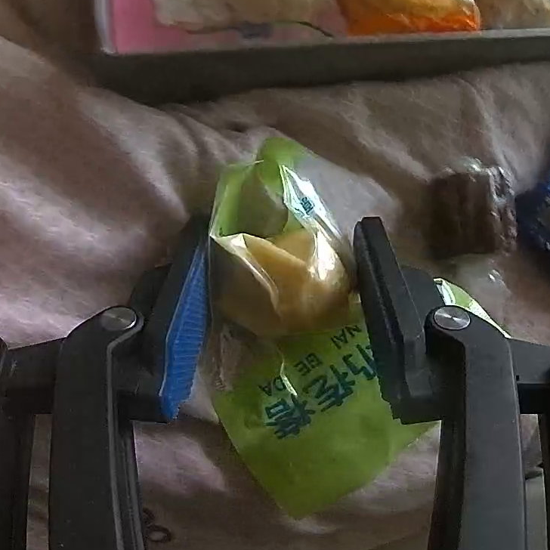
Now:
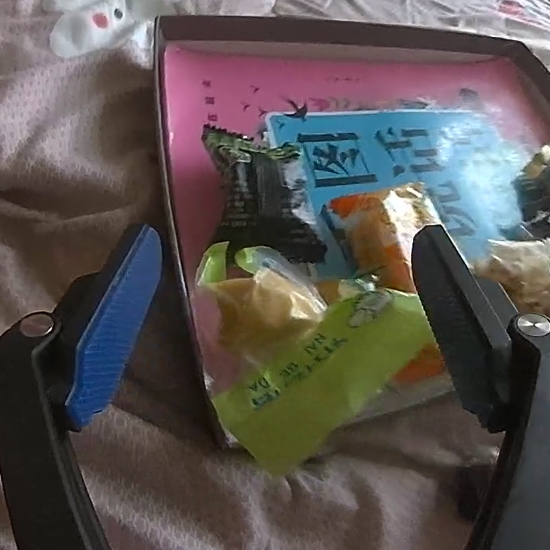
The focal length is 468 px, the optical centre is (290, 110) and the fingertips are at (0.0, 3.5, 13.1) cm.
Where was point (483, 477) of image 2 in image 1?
[458, 192]
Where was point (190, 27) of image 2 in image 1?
out of view
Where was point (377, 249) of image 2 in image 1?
out of view
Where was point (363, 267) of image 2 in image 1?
out of view
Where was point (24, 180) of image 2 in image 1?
out of view
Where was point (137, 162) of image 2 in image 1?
out of view
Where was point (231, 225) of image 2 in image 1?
out of view
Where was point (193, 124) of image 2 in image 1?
out of view
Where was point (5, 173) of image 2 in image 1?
out of view
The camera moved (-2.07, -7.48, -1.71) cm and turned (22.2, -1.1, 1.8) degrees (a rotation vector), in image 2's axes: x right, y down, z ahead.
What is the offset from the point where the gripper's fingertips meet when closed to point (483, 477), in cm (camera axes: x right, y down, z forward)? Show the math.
Same point in image 1: (458, 192)
Lens distortion: too large to triangulate
Estimated depth ~ 13.7 cm
Right of the camera ~ 8.0 cm
Down from the camera ~ 15.3 cm
Offset = (right, down, depth) - fingertips = (8.0, 15.3, 13.7) - (0.0, 3.5, 13.1) = (8.0, 11.8, 0.6) cm
Between the fingers? no
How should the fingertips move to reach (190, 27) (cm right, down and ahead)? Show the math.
Same point in image 1: out of view, so can't triangulate
Estimated depth ~ 27.1 cm
Right of the camera = (x - centre x) * depth / focal length = (190 - 290) * 27.1 / 468 = -5.8 cm
Down from the camera = (y - centre y) * depth / focal length = (27 - 110) * 27.1 / 468 = -4.8 cm
Offset = (right, down, depth) - fingertips = (-5.8, -4.8, 27.1) - (0.0, 3.5, 13.1) = (-5.8, -8.3, 14.0) cm
Between the fingers? no
